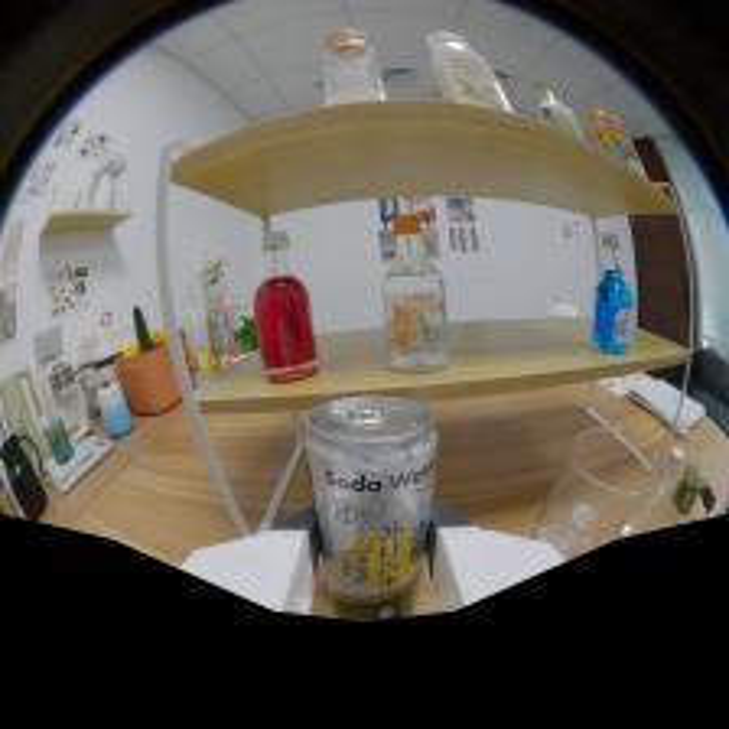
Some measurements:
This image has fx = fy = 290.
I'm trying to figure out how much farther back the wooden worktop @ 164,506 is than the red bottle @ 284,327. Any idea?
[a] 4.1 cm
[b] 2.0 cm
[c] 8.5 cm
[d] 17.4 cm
c
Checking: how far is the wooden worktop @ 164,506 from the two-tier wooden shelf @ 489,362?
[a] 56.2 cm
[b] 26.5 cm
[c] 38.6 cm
c
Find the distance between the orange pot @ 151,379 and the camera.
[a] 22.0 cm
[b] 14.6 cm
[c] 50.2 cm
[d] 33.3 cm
c
